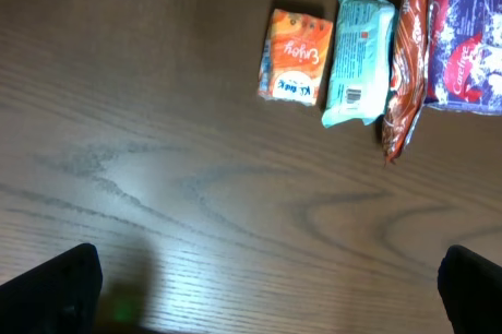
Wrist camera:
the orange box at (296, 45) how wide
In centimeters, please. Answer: 5.2 centimeters
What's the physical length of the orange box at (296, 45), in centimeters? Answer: 7.3 centimeters
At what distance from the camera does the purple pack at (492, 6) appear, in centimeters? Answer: 30.6 centimeters
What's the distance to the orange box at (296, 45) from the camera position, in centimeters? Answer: 29.8 centimeters
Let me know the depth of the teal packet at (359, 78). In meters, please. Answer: 0.311 meters
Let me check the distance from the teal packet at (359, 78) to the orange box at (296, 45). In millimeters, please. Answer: 63 millimeters
